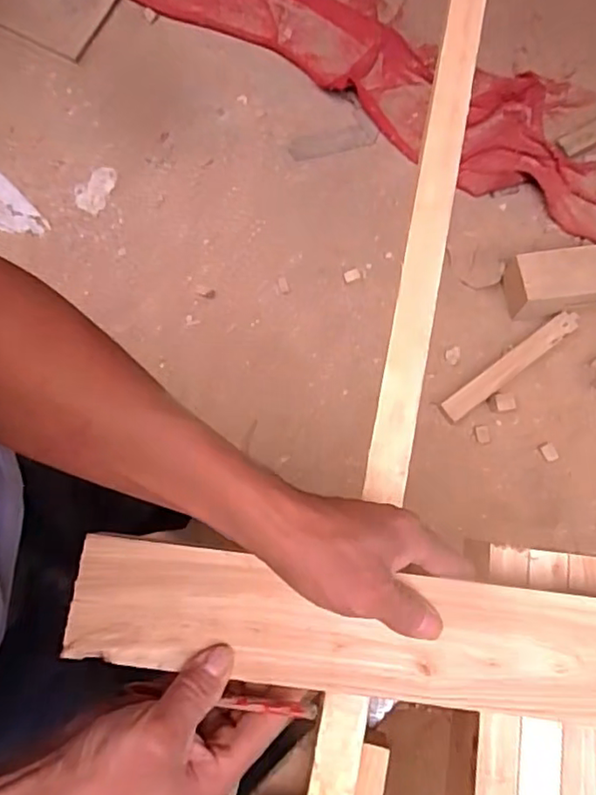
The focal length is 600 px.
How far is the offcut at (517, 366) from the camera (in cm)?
137.5
